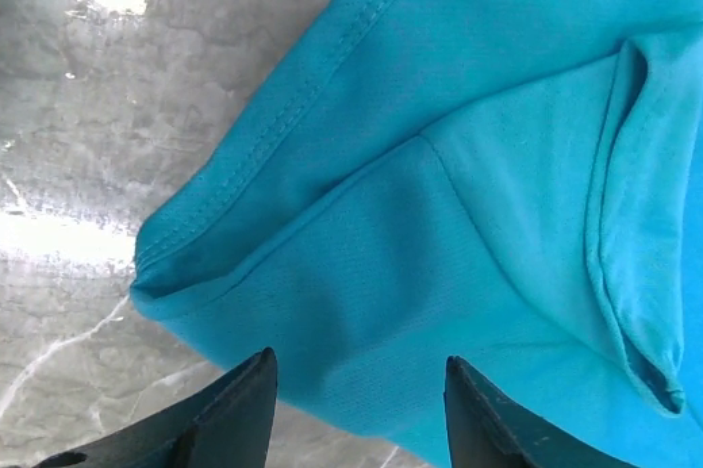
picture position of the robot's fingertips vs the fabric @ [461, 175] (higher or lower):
Lower.
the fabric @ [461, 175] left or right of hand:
Right.
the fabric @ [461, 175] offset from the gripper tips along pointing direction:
6.6 centimetres.
